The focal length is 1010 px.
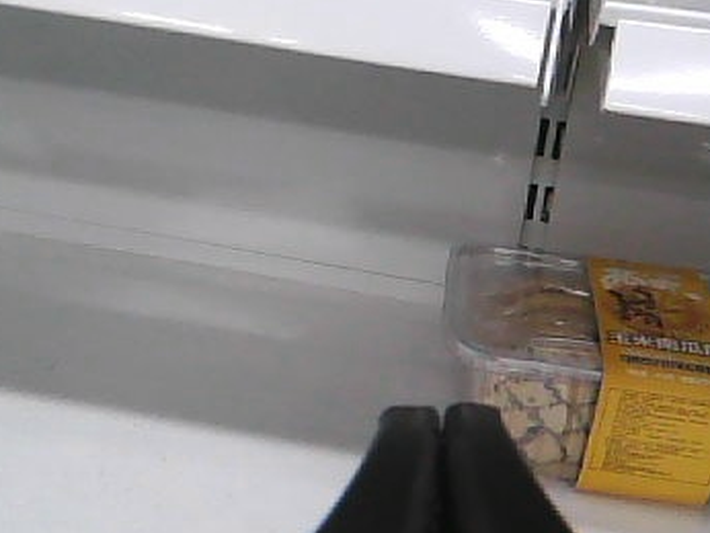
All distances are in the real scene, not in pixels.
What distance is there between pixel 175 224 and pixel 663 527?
1.438 feet

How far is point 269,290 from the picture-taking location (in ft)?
2.552

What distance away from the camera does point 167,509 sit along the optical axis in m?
0.543

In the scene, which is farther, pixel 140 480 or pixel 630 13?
pixel 140 480

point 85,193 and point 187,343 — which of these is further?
point 85,193

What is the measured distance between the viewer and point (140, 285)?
2.528 ft

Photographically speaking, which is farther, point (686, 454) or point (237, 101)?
point (237, 101)

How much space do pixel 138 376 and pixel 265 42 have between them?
36.4 cm

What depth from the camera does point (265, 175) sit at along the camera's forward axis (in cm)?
76.9

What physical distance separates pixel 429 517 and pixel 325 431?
20.87 inches

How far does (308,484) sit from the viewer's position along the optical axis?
0.568 m

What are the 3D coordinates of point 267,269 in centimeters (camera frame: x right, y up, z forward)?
(-6.7, -0.3, 79.5)

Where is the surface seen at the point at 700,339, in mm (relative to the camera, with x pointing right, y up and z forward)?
(190, -41, 547)

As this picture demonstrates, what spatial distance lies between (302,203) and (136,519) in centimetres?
30.4

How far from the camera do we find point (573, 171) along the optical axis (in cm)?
70.6

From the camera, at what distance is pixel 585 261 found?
64.0 cm

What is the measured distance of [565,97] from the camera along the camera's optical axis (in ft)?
2.258
